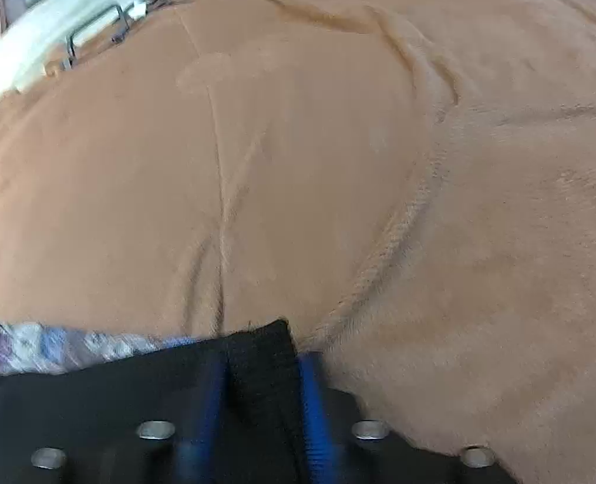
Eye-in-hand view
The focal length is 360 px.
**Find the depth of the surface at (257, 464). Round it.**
11 cm

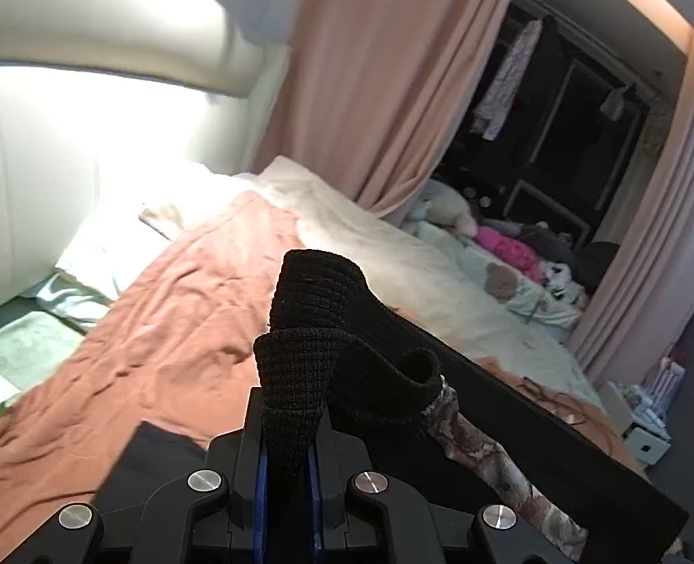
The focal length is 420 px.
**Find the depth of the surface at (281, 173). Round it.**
139 cm

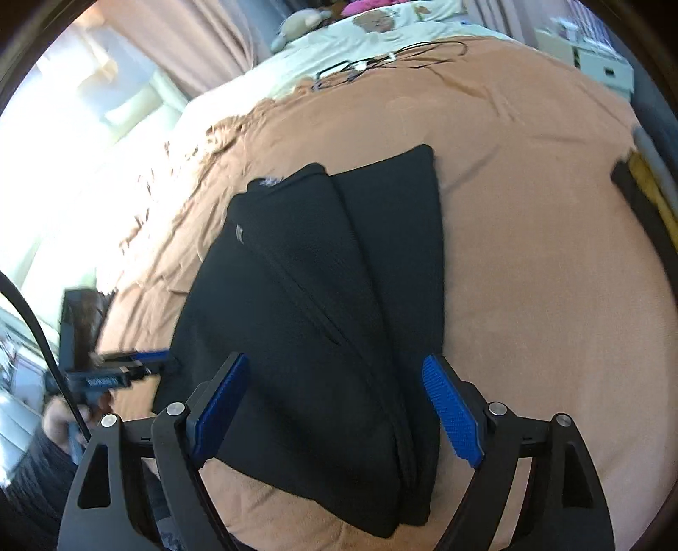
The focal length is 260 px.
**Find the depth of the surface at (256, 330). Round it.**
28 cm

